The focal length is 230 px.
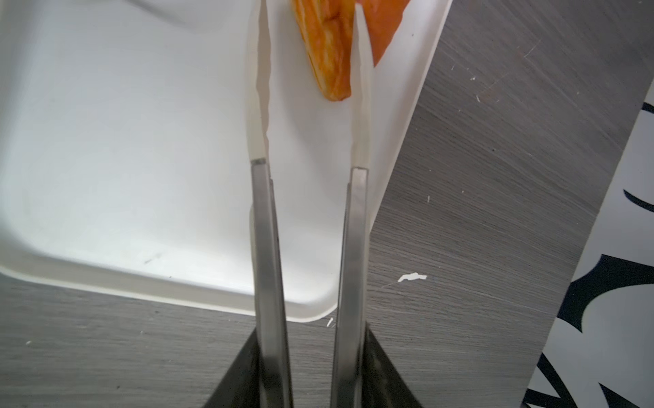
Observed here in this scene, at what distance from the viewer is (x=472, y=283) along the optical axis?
25.2 cm

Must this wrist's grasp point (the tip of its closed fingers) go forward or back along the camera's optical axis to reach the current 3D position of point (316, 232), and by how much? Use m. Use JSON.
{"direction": "forward", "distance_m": 0.084}

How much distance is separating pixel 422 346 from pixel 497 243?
0.14m

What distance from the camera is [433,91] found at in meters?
0.19

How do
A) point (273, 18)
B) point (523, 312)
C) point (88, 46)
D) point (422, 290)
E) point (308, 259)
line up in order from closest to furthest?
point (88, 46), point (273, 18), point (308, 259), point (422, 290), point (523, 312)

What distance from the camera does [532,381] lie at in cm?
37.7

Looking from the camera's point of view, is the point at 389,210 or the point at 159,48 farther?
the point at 389,210

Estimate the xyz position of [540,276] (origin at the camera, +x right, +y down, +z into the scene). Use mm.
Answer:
(294, 84, 294)

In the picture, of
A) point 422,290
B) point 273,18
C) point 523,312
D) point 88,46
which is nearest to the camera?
point 88,46

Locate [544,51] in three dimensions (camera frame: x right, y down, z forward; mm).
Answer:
(232, -145, 228)

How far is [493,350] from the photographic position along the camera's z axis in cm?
28.6

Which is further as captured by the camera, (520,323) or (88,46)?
(520,323)

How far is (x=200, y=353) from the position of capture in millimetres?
167

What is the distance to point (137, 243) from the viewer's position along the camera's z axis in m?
0.14

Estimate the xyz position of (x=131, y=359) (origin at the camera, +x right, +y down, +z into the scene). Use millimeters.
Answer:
(-120, 96, 152)

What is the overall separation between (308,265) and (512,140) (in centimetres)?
24.2

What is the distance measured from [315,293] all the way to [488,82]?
0.784 ft

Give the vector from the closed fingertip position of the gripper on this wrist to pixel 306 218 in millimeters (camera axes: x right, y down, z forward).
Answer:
(-4, -42, 79)

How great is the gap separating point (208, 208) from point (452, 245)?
9.02 inches

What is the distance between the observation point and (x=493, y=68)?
21.1 centimetres

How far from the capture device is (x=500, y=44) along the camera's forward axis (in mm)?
209

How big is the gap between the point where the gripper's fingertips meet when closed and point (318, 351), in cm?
12.5

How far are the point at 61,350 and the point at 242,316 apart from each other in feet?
0.35

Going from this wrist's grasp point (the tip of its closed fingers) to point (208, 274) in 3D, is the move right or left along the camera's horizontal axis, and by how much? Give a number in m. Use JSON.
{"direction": "left", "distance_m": 0.070}

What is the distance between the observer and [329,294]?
188mm

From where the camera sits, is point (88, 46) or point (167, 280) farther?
point (167, 280)

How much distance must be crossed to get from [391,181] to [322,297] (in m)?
0.11
